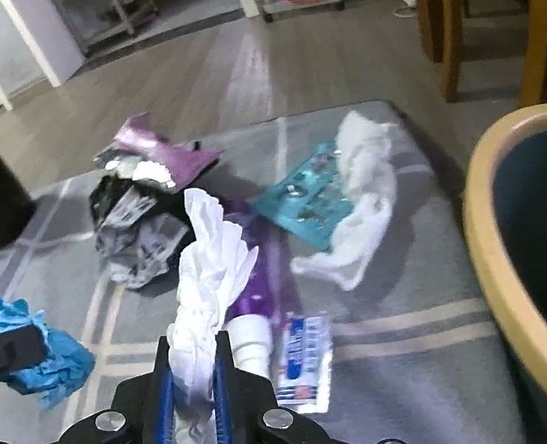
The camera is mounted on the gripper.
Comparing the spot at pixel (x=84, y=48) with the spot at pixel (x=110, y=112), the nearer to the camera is the spot at pixel (x=110, y=112).
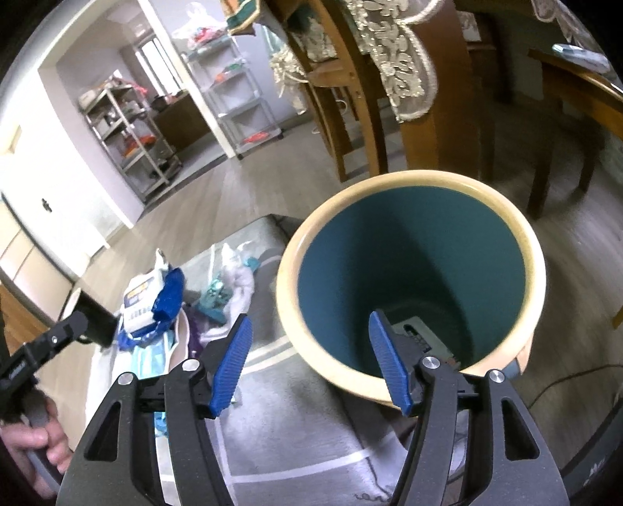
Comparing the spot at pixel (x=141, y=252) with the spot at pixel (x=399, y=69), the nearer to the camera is the spot at pixel (x=399, y=69).
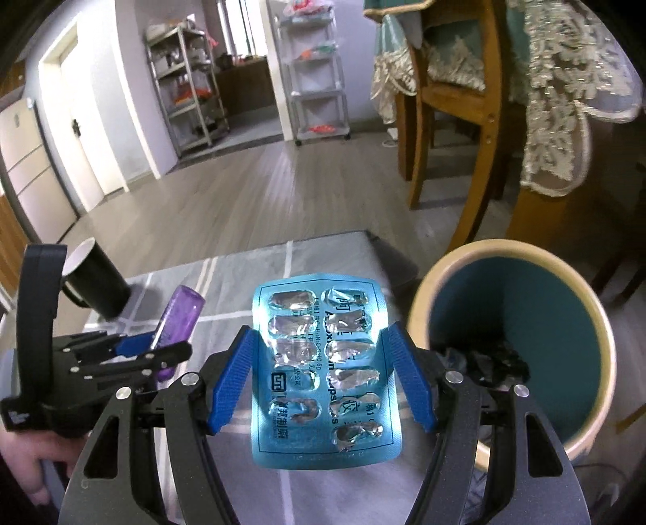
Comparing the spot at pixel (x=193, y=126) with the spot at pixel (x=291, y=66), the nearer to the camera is the spot at pixel (x=291, y=66).
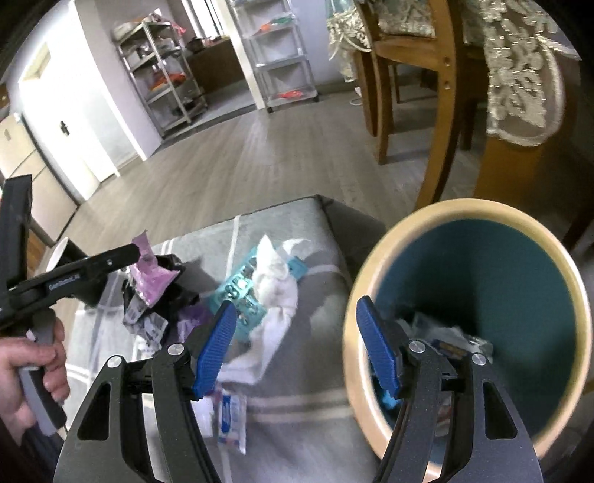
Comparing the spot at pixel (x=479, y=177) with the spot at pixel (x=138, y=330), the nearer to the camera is the spot at pixel (x=138, y=330).
